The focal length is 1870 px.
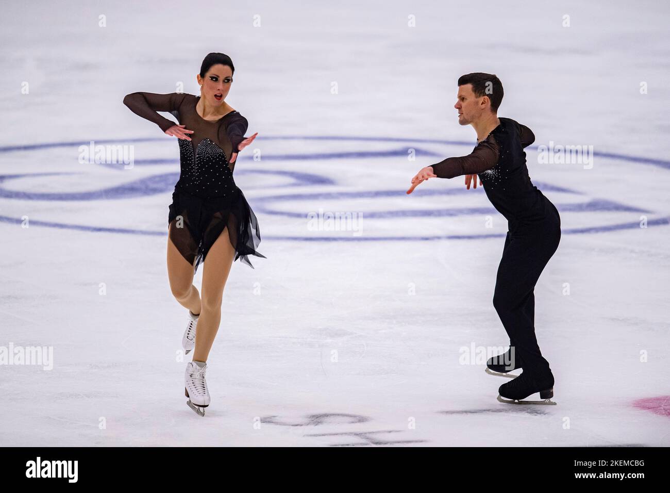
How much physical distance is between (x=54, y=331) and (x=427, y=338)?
1.82 metres

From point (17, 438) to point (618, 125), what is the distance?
10350 millimetres

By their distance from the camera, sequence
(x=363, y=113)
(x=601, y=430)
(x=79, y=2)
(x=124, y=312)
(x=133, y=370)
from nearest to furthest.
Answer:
1. (x=601, y=430)
2. (x=133, y=370)
3. (x=124, y=312)
4. (x=363, y=113)
5. (x=79, y=2)

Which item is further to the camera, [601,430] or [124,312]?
[124,312]

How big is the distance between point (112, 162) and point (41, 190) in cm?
136

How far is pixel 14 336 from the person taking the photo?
8.95 metres

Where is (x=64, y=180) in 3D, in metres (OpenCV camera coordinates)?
(-2.10, -0.51, 14.50)

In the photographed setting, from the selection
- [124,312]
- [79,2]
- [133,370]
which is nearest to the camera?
[133,370]

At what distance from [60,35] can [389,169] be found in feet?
18.0

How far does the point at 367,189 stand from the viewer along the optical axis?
1404 centimetres

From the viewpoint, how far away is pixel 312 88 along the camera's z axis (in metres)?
17.6

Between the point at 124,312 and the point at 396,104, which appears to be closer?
the point at 124,312

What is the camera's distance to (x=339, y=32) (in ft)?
63.6

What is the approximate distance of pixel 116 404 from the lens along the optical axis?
24.0ft

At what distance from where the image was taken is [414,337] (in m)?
9.11

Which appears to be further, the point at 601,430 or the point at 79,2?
the point at 79,2

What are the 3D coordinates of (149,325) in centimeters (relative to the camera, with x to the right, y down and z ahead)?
(-93, 39, 941)

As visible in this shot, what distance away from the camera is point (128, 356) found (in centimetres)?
851

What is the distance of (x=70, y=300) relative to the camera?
10.1 m

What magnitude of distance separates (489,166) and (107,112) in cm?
982

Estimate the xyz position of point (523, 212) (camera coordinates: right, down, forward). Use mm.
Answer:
(757, -138, 7531)

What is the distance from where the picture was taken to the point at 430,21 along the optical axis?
19.7 m

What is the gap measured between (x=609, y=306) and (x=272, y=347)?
2092 millimetres
